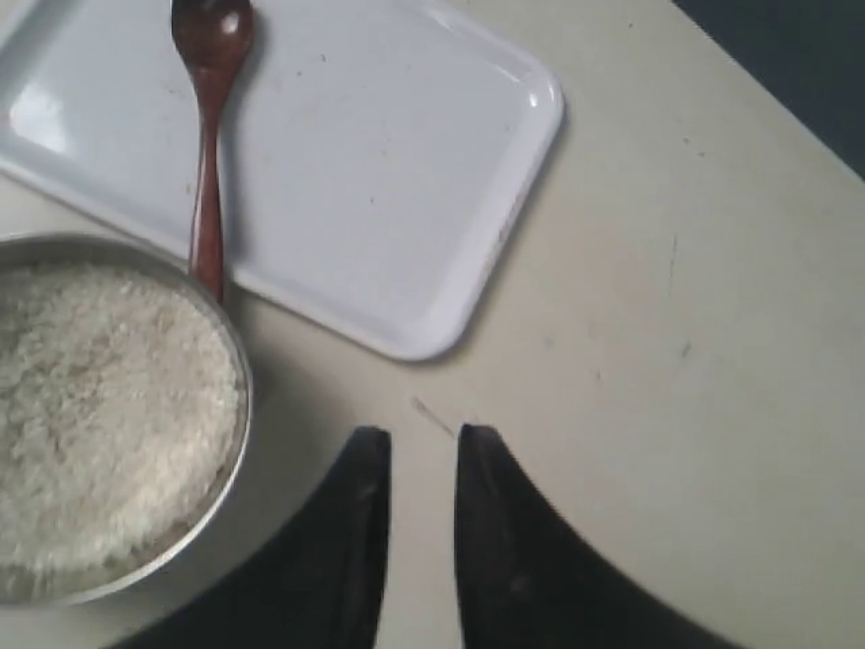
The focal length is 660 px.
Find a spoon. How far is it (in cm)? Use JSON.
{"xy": [211, 30], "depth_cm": 33.9}
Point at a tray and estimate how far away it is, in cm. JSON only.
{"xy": [392, 129], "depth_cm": 35.6}
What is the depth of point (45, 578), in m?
0.25
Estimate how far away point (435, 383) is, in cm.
34.1
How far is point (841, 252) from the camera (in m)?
0.41
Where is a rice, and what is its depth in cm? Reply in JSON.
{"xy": [122, 395], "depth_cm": 27.8}
